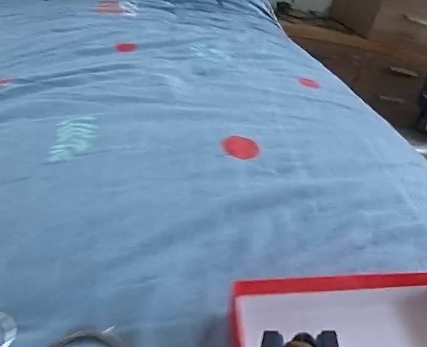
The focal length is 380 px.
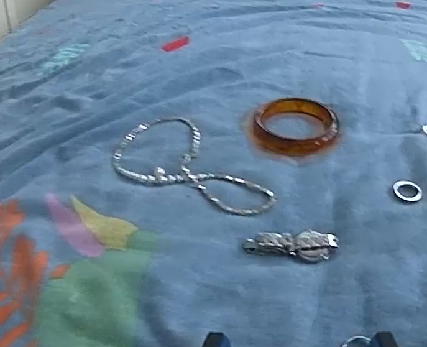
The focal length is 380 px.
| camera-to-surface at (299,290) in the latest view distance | 210mm. |
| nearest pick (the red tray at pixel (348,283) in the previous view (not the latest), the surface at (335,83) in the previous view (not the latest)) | The red tray at pixel (348,283) in the previous view (not the latest). |
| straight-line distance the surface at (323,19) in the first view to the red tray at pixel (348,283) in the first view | 1673mm. |
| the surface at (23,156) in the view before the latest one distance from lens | 388mm. |
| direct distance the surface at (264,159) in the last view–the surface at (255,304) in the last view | 125mm. |
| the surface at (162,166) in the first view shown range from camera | 401mm. |
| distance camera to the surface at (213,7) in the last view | 648mm. |
